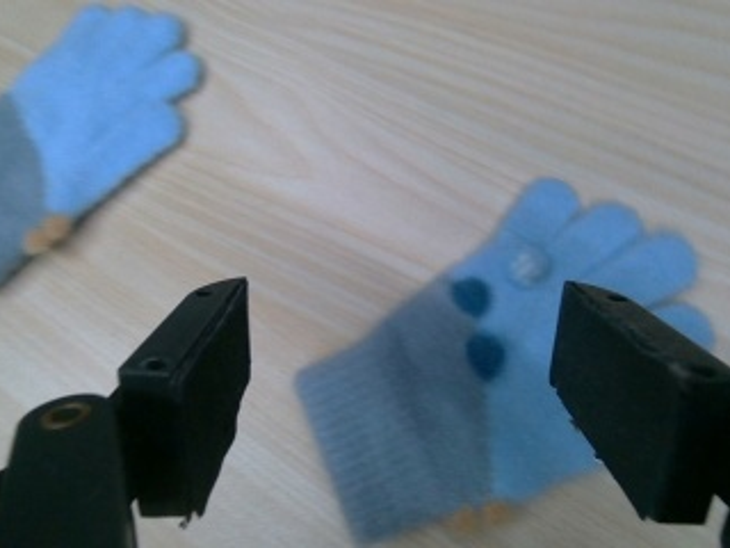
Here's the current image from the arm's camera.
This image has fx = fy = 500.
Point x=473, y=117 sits 7.2 in from the camera.
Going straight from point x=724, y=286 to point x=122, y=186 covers 8.6 in.
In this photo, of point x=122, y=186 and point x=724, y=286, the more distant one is point x=122, y=186.
